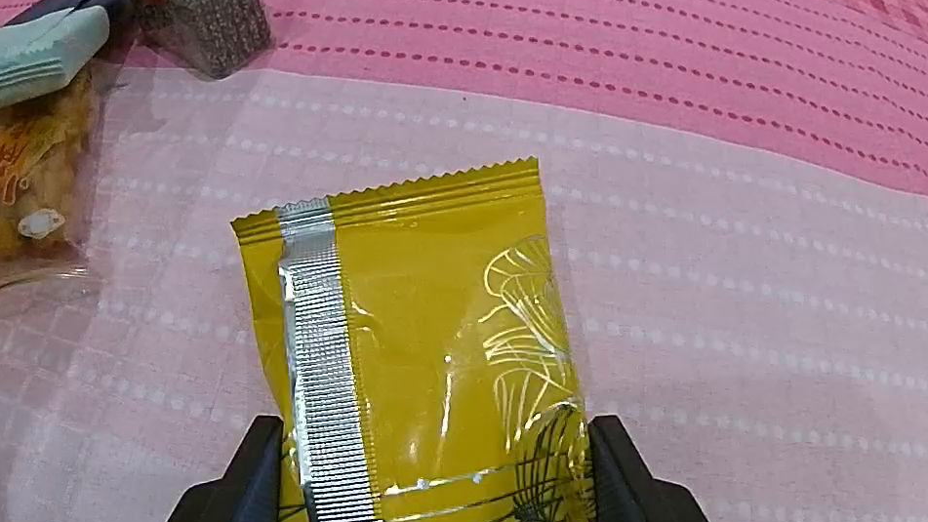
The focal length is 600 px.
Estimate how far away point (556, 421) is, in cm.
10.7
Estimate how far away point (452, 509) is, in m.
0.101
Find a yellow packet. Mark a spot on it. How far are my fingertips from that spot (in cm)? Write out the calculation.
Where the fingertips would meet: pixel (437, 444), depth ≈ 12.9 cm
Yellow packet: pixel (406, 307), depth ≈ 11.7 cm
Ahead = object depth - fingertip depth = 11.7 - 12.9 = -1.2 cm
Right of the fingertips ≈ -0.6 cm
Down from the fingertips ≈ -3.1 cm
Straight-line distance = √(ahead² + right² + down²) = √((-1.2)² + (-0.6)² + (-3.1)²) = 3.4 cm
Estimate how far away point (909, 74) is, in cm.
20.3
